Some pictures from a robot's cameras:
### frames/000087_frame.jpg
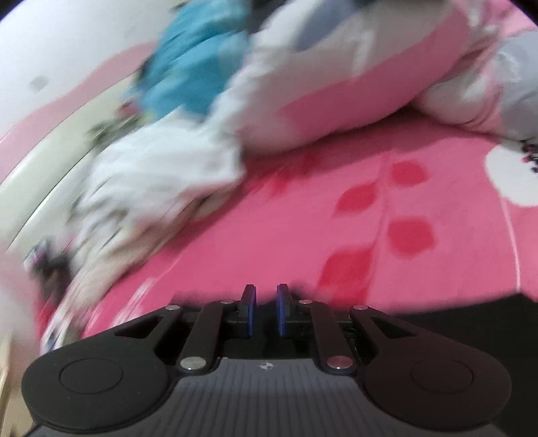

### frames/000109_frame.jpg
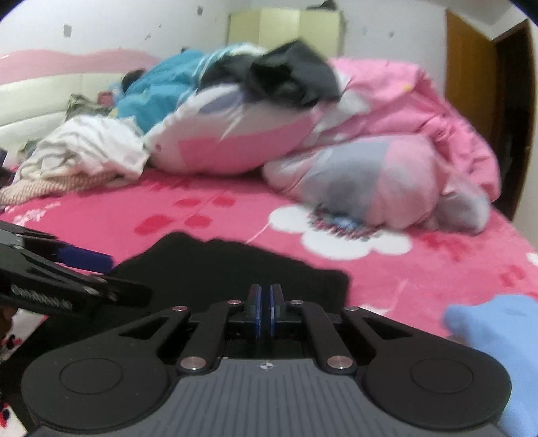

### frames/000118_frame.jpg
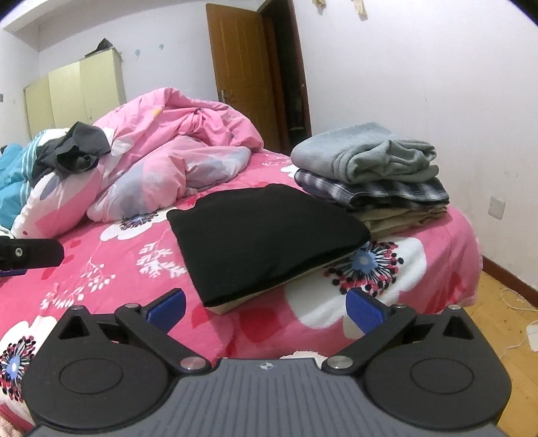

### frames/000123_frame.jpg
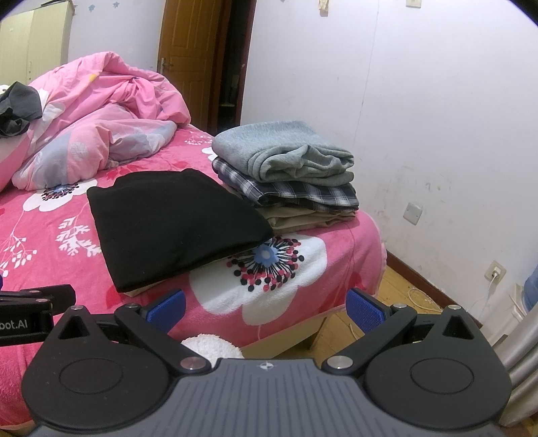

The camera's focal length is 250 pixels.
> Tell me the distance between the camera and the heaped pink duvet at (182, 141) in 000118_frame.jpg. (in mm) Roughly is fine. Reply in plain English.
910 mm, roughly.
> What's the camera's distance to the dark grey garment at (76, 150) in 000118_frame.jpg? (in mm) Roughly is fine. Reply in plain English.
Depth: 562 mm.
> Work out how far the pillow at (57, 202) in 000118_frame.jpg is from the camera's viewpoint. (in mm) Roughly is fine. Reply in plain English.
I'd estimate 554 mm.
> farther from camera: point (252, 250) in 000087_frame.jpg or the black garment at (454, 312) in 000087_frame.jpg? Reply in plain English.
Point (252, 250) in 000087_frame.jpg, I'd say.
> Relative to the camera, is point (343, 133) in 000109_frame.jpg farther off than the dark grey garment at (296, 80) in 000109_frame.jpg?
Yes
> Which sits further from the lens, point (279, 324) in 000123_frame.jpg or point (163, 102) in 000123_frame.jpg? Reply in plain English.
I think point (163, 102) in 000123_frame.jpg.
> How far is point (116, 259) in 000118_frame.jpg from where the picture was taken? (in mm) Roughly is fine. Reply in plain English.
462 mm, roughly.
